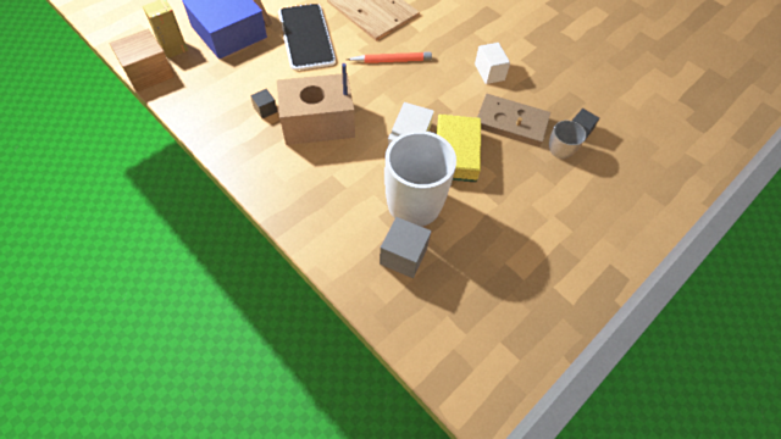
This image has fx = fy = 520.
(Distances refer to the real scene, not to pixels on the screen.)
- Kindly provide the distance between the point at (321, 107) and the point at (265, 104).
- approx. 0.103 m
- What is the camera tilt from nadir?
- approx. 30°
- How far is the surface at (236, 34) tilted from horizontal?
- approx. 90°
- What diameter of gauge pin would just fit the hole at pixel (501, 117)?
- approx. 0.022 m
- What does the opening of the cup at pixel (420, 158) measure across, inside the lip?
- approx. 0.080 m
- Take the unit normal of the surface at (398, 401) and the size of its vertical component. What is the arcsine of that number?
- approx. 90°
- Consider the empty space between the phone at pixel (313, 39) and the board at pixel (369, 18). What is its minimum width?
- approx. 0.020 m
